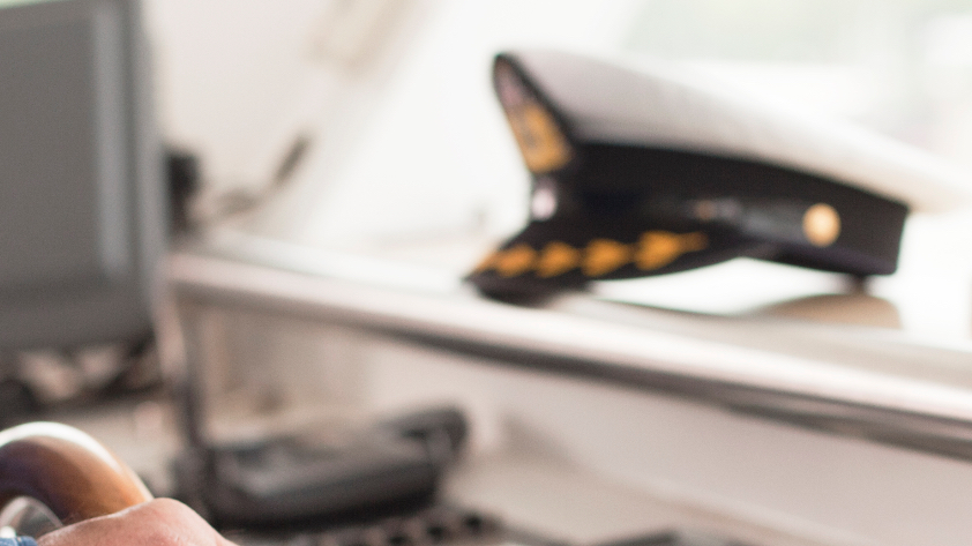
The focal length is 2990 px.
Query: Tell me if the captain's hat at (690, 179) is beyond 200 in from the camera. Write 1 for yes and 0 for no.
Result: 0
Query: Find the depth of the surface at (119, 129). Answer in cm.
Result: Somewhere near 221.0 cm.
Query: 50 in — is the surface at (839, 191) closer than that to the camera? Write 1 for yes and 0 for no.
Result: 0
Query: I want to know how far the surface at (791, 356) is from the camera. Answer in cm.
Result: About 169.7 cm.
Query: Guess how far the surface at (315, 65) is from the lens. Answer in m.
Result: The camera is 2.710 m from the surface at (315, 65).
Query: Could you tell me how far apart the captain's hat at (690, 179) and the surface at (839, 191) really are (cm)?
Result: Approximately 9.3 cm.
